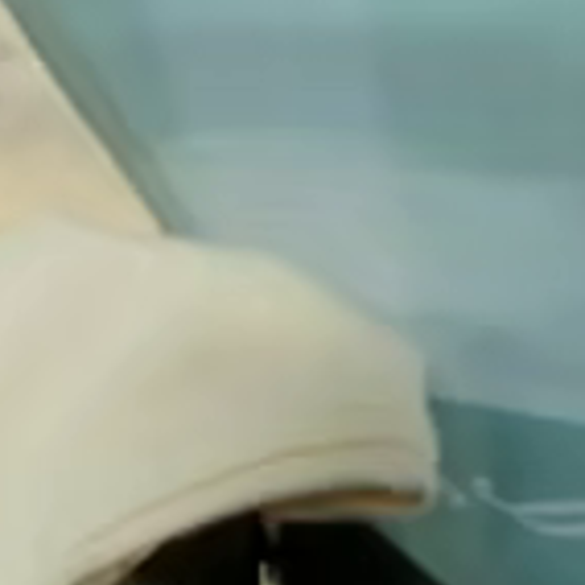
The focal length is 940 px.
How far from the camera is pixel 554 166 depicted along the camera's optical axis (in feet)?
0.45

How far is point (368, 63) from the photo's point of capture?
0.14 m

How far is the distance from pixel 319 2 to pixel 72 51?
58mm

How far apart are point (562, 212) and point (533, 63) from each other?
0.88 inches

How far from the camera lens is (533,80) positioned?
0.431ft

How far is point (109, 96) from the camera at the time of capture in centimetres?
17.9

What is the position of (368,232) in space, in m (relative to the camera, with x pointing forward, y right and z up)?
(0.160, 0.013, 0.010)

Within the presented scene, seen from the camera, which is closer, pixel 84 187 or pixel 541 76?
pixel 541 76

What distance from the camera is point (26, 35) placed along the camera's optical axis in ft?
0.61

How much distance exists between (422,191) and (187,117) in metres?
0.05

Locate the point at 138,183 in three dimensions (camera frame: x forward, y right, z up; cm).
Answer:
(18.5, -3.0, 2.1)

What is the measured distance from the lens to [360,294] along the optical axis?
16.7cm

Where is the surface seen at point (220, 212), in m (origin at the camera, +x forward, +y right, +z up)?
(0.176, -0.013, 0.015)

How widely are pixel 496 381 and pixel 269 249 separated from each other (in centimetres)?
4.7

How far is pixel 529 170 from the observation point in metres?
0.14

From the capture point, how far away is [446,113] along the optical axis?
0.14 m

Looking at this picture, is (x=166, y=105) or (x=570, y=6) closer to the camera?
(x=570, y=6)

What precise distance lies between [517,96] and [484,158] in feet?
0.04

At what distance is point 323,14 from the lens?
14.5 centimetres
